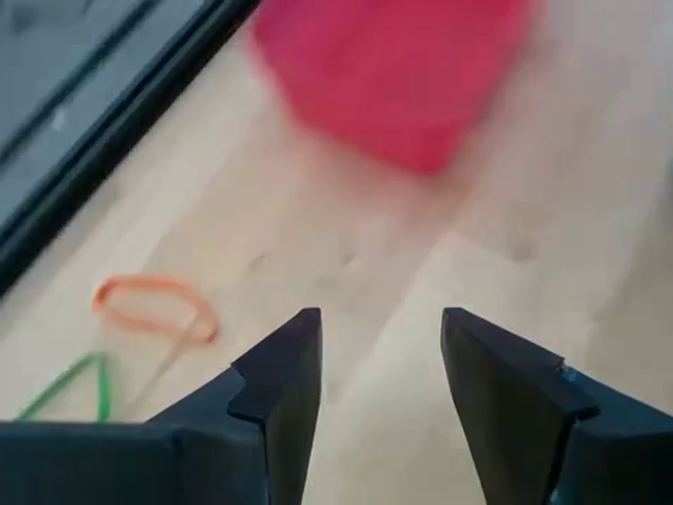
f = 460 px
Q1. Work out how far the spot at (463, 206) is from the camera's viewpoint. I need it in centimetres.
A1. 26.1 cm.

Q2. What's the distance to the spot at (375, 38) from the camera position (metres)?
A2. It's about 0.311 m away.

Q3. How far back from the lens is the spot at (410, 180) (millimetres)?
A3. Around 271 mm.

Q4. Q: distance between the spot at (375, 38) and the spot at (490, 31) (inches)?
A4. approx 3.0 in

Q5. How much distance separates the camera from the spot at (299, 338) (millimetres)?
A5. The camera is 86 mm from the spot at (299, 338).

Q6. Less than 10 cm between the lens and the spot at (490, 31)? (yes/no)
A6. no

